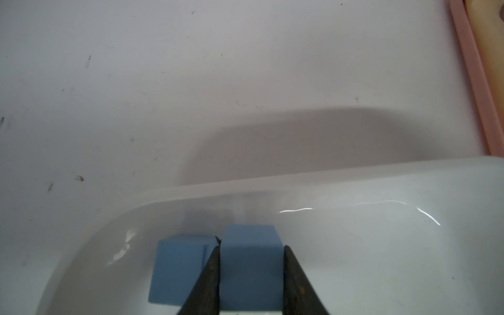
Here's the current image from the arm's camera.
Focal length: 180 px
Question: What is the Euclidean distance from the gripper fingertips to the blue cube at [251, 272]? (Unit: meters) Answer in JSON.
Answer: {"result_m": 0.014}

